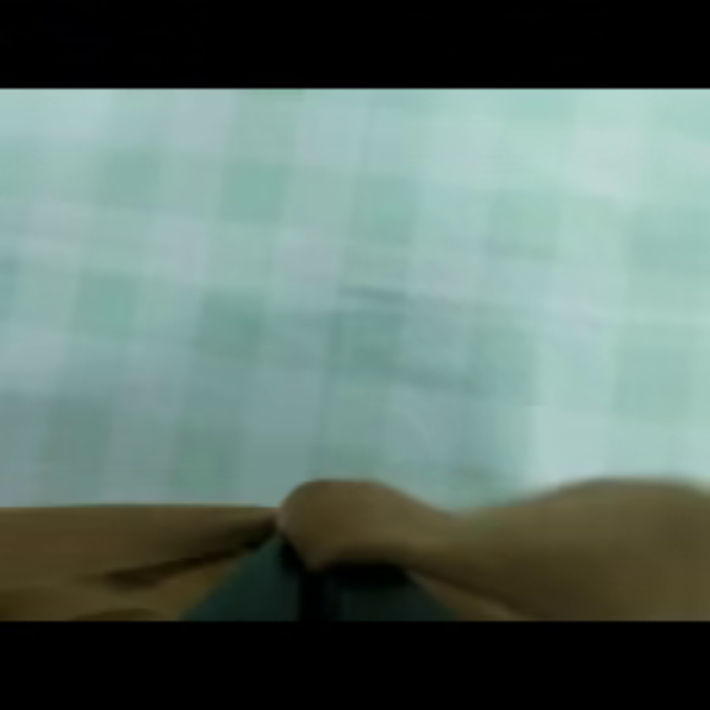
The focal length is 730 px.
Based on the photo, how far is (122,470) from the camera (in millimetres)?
428

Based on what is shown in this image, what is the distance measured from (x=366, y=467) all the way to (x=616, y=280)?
173 mm

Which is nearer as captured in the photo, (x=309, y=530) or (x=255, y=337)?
(x=309, y=530)

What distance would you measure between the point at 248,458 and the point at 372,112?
217 mm

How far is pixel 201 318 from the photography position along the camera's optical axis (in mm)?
432

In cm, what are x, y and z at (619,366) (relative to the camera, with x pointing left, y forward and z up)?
(-17.2, 40.1, 1.6)

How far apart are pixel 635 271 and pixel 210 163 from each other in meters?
0.25

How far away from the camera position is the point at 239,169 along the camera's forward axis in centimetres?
44.0

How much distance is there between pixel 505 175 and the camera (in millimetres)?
418

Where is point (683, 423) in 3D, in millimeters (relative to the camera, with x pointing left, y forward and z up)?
(-203, 396, -16)

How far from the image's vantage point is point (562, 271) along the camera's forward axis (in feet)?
1.34

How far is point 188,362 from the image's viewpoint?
0.43 metres

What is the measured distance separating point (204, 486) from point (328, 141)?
0.22 meters

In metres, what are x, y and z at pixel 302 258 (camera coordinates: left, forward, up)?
(0.003, 0.428, 0.080)

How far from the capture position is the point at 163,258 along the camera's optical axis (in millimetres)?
440

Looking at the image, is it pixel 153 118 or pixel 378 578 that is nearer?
pixel 378 578

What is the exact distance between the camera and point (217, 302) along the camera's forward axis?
43.2 centimetres

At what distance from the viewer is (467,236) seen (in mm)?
417

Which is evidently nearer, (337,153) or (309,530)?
(309,530)

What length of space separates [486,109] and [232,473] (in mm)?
258

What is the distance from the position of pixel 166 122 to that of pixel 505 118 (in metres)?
0.20
